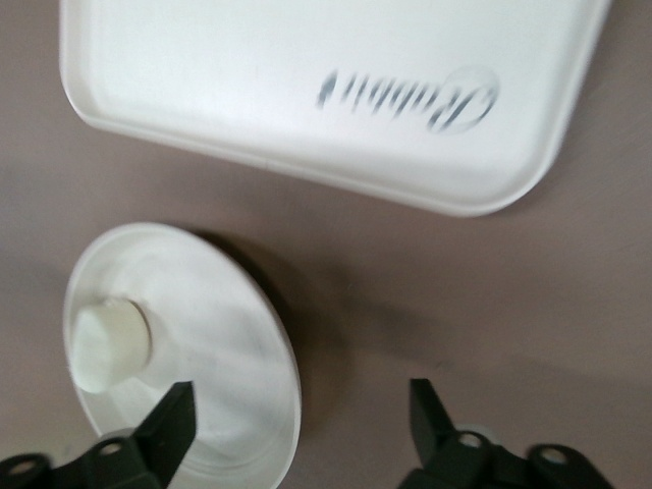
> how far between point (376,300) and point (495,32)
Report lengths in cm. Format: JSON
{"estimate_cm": 13.9}
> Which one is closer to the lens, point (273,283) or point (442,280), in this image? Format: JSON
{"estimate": "point (442,280)"}
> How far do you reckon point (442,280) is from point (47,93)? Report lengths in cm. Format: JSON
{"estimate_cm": 31.6}
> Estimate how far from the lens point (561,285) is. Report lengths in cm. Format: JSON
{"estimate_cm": 17.9}
